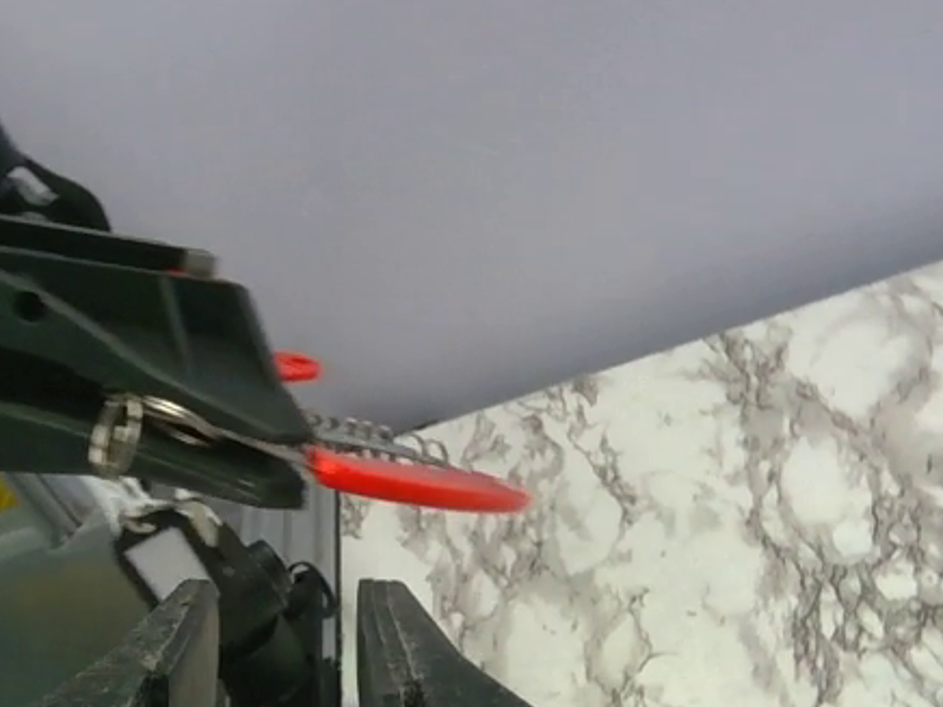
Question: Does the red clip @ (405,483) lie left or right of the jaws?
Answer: Right.

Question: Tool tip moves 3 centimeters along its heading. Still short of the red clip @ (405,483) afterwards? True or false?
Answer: True.

